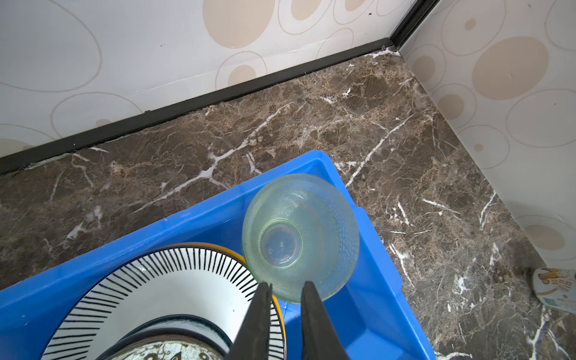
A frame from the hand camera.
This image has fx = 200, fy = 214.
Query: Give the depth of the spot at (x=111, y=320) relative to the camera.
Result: 0.192 meters
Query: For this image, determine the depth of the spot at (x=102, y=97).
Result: 0.270 meters
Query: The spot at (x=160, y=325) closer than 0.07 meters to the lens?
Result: nope
